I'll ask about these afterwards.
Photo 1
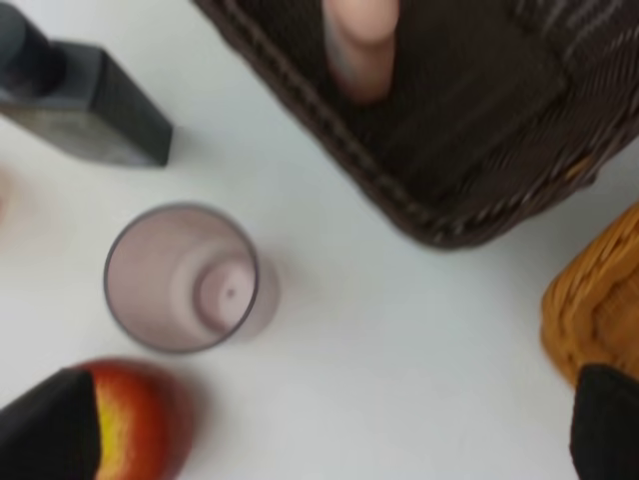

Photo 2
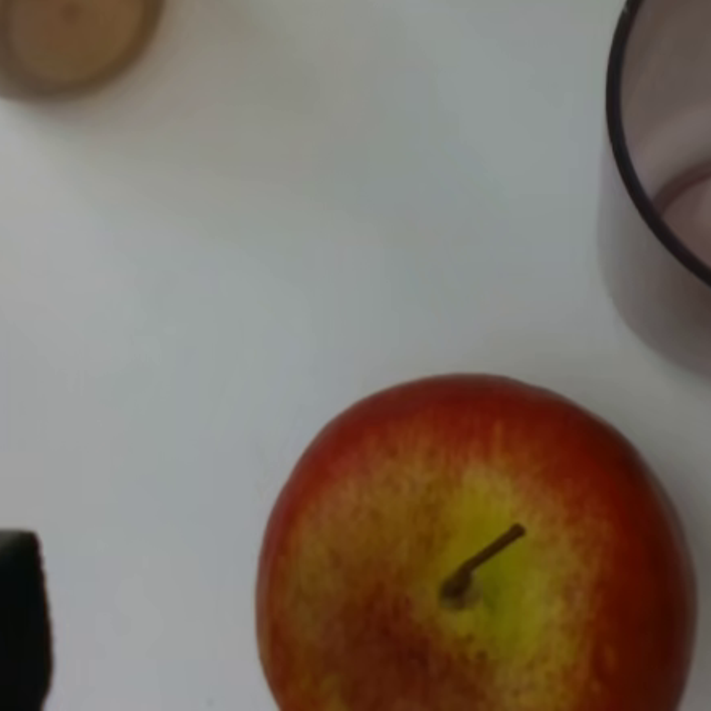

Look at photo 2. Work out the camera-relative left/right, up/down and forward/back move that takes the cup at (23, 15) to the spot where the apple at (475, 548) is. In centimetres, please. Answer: right 10.0, down 11.0, back 5.8
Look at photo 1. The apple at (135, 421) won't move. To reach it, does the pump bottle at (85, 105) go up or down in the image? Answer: down
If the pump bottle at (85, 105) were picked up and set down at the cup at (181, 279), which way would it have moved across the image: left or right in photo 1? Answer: right
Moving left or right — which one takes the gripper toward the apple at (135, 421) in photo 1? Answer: left
